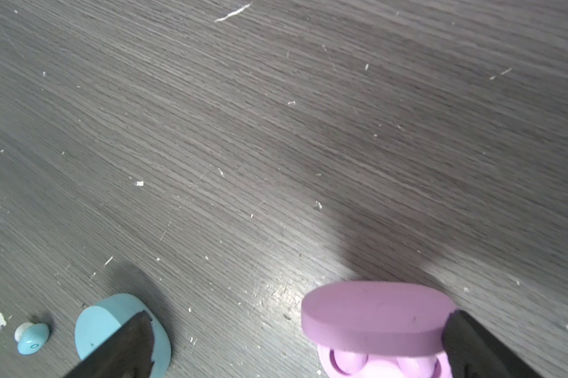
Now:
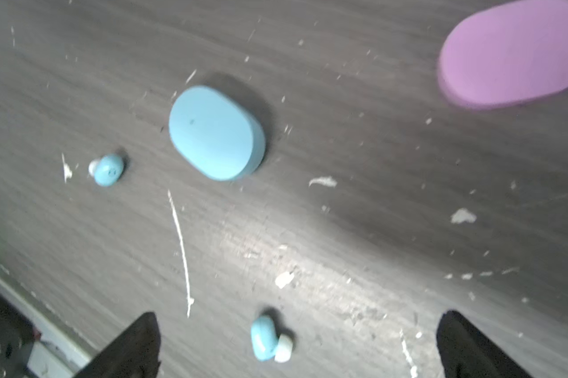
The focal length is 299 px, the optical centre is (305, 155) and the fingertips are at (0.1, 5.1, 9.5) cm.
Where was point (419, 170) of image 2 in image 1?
out of view
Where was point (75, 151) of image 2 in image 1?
[8, 302]
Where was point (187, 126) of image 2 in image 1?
[89, 346]
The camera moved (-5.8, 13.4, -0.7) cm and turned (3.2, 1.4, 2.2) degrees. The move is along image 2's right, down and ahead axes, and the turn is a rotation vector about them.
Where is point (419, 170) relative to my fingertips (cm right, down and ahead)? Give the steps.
In image 1: out of view, so can't triangulate
Depth by eye ≈ 16.1 cm
Right of the camera = (x - centre x) · depth / focal length = (419 - 305) · 16.1 / 299 = 6.1 cm
Down from the camera = (y - centre y) · depth / focal length = (170 - 155) · 16.1 / 299 = 0.8 cm
Offset = (right, down, depth) - fingertips = (6.1, 0.8, 16.1) - (0.1, 5.1, 9.5) = (6.0, -4.3, 6.6) cm
Would the fingertips close on that exact spot? no
